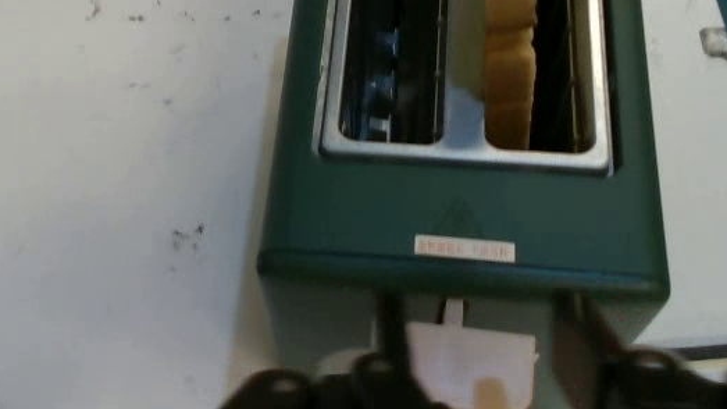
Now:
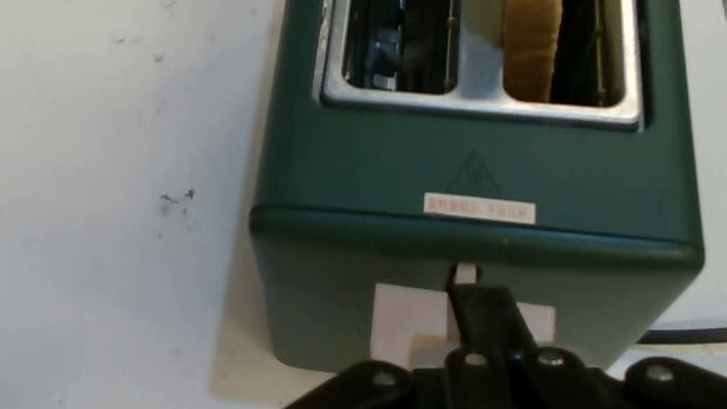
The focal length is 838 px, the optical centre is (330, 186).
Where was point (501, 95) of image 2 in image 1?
[482, 144]
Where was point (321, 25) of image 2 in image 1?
[319, 82]
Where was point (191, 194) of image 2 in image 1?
[200, 229]
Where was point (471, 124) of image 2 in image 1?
[456, 172]
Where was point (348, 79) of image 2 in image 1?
[344, 131]
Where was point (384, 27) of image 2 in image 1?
[378, 73]
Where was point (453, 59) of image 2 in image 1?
[440, 110]
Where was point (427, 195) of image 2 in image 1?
[417, 237]
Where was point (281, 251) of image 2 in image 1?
[286, 290]
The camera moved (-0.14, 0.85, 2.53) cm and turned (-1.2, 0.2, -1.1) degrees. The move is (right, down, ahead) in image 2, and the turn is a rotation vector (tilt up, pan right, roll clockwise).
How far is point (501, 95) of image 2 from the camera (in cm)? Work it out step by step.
Match in image 1: (482, 144)
Lens distortion: small
With the camera's turn undone = (482, 144) rotated by (1.2, -0.2, 1.1) degrees = (480, 129)
Parallax in y = 129 − 95 = 34 px
Pixels from centre = 129 − 186 = -57 px
Depth = (focal length × move down − pixels from centre × move ahead) / parallax = (838 × 0.85 − (-57) × 2.53) / 34 = (712.3 − (-144.21)) / 34 = 856.51 / 34 = 25.2 cm
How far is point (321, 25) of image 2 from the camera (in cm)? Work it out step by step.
Match in image 1: (319, 82)
Lens distortion: small
With the camera's turn undone = (319, 82) rotated by (1.2, -0.2, 1.1) degrees = (318, 64)
Parallax in y = 64 − 25 = 39 px
Pixels from centre = 64 − 186 = -122 px
Depth = (focal length × move down − pixels from centre × move ahead) / parallax = (838 × 0.85 − (-122) × 2.53) / 39 = (712.3 − (-308.66)) / 39 = 1020.96 / 39 = 26.2 cm
